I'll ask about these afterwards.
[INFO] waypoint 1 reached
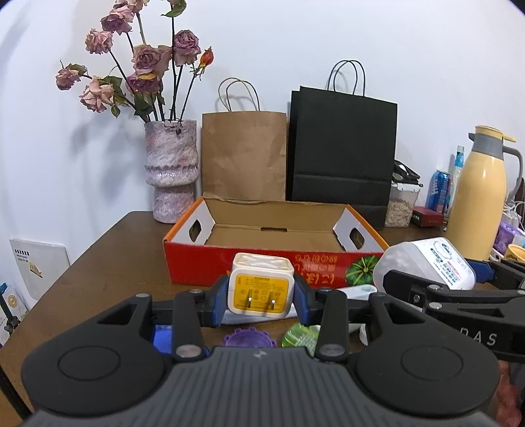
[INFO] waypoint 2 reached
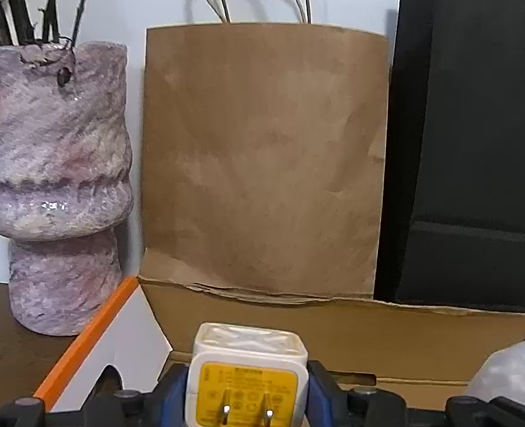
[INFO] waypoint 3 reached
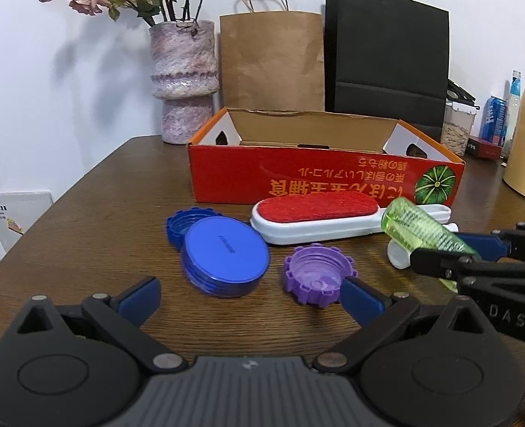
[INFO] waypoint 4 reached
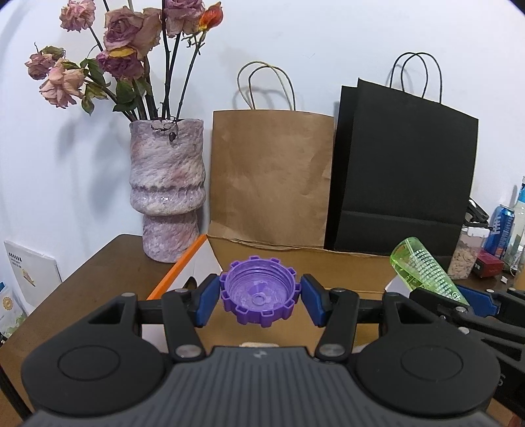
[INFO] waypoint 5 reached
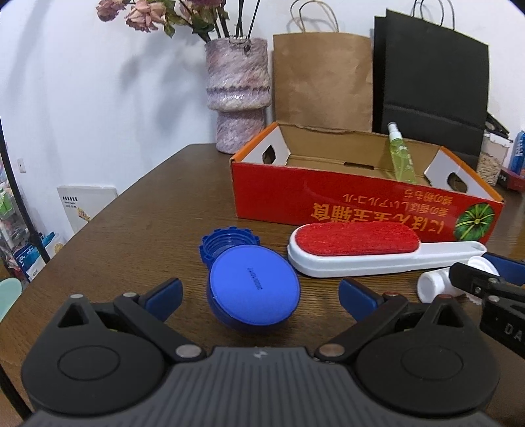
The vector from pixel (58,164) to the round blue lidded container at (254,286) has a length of forty-two inches.
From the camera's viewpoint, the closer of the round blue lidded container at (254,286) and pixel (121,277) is the round blue lidded container at (254,286).
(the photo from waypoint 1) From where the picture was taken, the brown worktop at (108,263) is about fifteen inches away.
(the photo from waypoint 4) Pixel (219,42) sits fifteen inches from the camera.
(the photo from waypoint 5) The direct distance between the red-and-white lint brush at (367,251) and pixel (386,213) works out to three inches.
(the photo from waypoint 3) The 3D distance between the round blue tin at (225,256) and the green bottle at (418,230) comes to five inches.
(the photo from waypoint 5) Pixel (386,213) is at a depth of nine inches.
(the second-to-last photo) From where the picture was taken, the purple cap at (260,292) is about six inches away.
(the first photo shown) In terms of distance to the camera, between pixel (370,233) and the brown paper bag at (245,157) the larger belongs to the brown paper bag at (245,157).
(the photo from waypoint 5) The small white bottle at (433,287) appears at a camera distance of six inches.
